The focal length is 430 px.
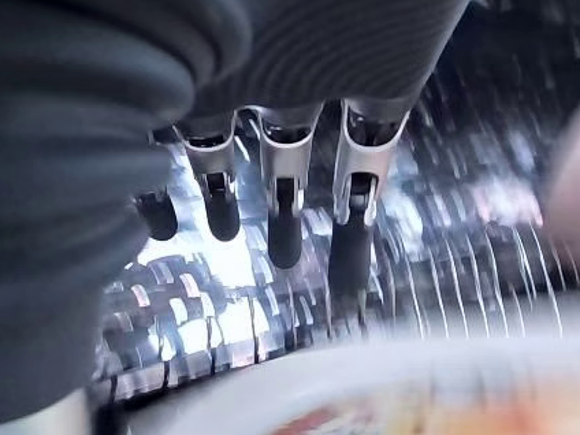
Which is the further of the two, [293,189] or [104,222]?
[293,189]

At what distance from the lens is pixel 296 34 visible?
0.071 metres

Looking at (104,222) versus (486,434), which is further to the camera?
(486,434)

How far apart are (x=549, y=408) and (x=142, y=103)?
6.33 inches

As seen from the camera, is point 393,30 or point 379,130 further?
point 379,130

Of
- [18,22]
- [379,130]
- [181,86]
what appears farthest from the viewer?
[379,130]

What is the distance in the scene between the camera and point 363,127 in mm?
123

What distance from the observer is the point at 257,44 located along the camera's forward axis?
71mm

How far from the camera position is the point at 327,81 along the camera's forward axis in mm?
83

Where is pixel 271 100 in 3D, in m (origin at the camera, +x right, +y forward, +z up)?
(-0.004, 0.087, 0.022)

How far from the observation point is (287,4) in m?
0.064

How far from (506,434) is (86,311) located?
138 millimetres

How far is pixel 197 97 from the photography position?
81 millimetres

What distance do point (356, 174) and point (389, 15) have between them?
2.65 inches

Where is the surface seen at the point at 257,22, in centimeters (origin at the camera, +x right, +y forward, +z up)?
(-0.5, 6.5, 2.7)

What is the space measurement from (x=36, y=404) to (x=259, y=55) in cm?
6.3

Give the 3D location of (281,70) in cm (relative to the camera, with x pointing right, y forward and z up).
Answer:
(-0.2, 7.9, 2.5)

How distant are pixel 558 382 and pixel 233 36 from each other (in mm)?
165

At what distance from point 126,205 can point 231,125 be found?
0.071 meters

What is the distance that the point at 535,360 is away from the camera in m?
0.168

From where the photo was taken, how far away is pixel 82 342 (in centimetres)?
5.8

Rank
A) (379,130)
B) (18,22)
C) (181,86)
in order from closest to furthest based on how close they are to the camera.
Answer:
(18,22)
(181,86)
(379,130)

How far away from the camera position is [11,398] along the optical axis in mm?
55
